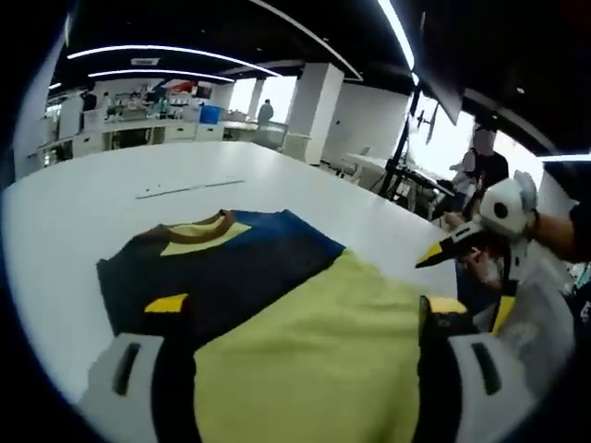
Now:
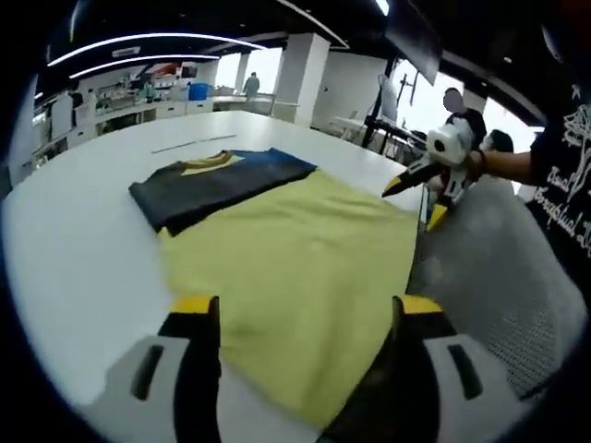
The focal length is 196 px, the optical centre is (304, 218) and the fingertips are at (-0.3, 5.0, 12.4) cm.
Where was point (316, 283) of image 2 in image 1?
out of view
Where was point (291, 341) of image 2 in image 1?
out of view
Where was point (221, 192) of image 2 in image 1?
[212, 305]
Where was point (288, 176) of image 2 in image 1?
[305, 269]
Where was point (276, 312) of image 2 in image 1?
out of view
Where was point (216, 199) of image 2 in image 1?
[204, 322]
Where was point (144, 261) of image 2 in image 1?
out of view
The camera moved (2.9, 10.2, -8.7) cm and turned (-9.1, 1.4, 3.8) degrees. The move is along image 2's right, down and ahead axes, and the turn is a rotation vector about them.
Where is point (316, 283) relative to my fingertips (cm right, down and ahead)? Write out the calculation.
In image 1: out of view, so can't triangulate
Depth ≈ 18.1 cm
Right of the camera ≈ 1.2 cm
Down from the camera ≈ 6.3 cm
Offset = (right, down, depth) - fingertips = (1.2, 6.3, 18.1) - (-0.3, 5.0, 12.4) = (1.5, 1.3, 5.7) cm
Would closing now pinch that exact spot? no
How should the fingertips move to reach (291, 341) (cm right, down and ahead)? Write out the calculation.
In image 1: out of view, so can't triangulate
Depth ≈ 12.8 cm
Right of the camera ≈ -1.0 cm
Down from the camera ≈ 9.4 cm
Offset = (right, down, depth) - fingertips = (-1.0, 9.4, 12.8) - (-0.3, 5.0, 12.4) = (-0.7, 4.4, 0.4) cm
Would closing now pinch that exact spot? no
